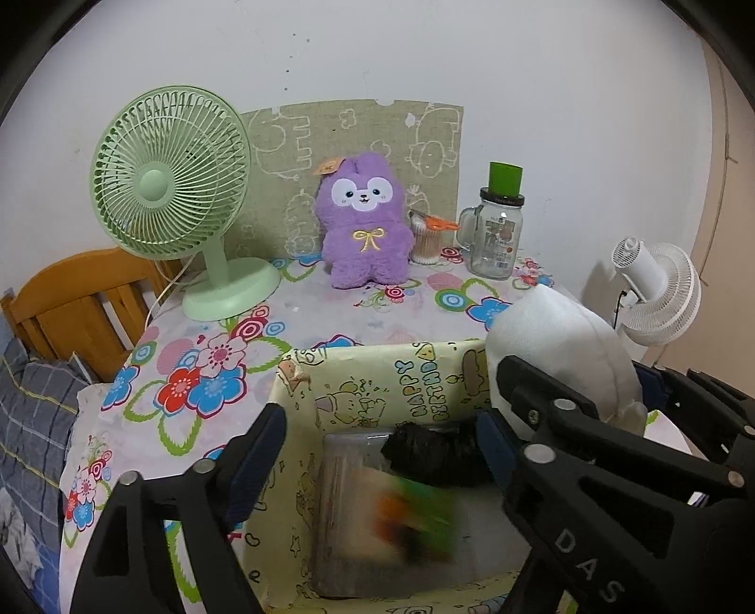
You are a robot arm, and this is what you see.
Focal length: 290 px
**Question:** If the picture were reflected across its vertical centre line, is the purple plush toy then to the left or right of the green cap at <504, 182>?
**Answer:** Right

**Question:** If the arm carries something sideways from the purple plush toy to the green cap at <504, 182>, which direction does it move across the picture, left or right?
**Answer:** Right

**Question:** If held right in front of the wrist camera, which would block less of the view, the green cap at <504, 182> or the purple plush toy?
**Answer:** The green cap

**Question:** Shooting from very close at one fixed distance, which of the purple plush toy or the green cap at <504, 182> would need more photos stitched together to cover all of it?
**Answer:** The purple plush toy

